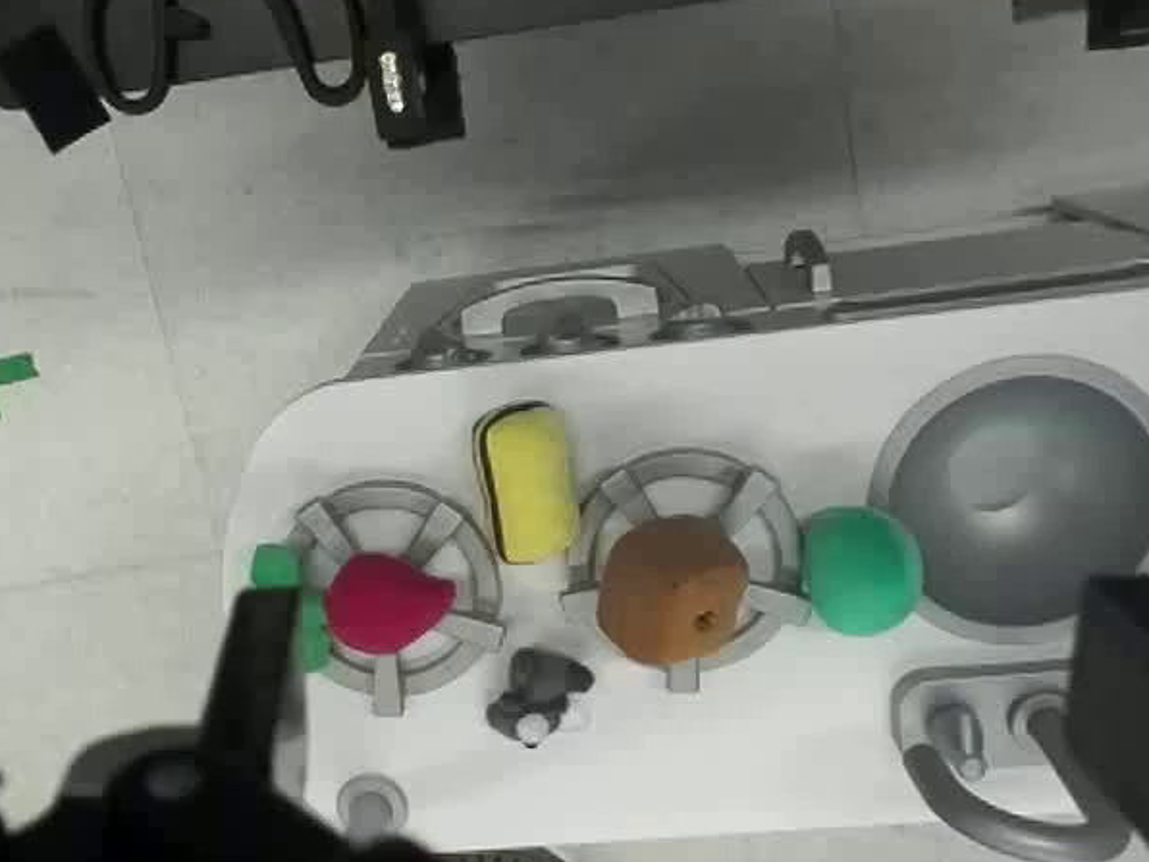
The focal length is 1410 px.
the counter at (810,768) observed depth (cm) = 85.0
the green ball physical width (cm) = 6.8
